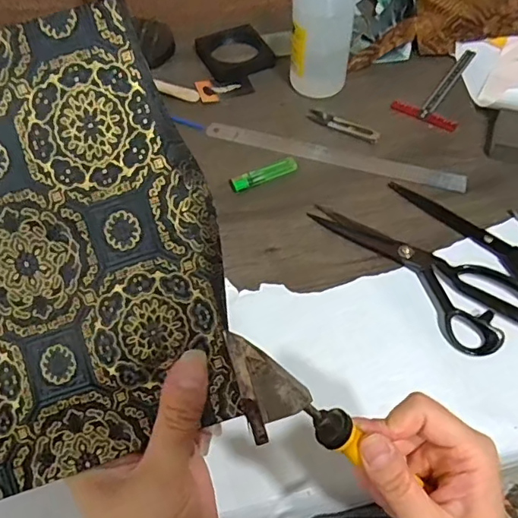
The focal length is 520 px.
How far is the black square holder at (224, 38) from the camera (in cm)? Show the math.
Endpoints: (204, 65), (263, 39)
True size ≈ 9.2 cm
Size in the image = sqrt((263 - 204)^2 + (65 - 39)^2) = 64 px
Distance from the camera = focal length * true size / size in the image = 520 * 9.2 / 64 = 74.8 cm
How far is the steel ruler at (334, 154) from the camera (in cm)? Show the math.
Endpoints: (206, 129), (467, 185)
True size ≈ 33.1 cm
Size in the image = sqrt((467 - 206)^2 + (185 - 129)^2) = 267 px
Distance from the camera = focal length * true size / size in the image = 520 * 33.1 / 267 = 64.5 cm
